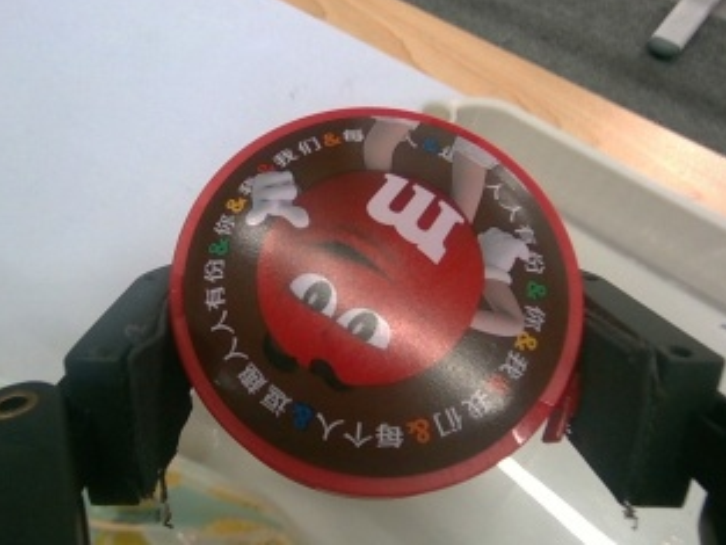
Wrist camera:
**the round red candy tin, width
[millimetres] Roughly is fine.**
54

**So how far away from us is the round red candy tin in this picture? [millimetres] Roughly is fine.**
65

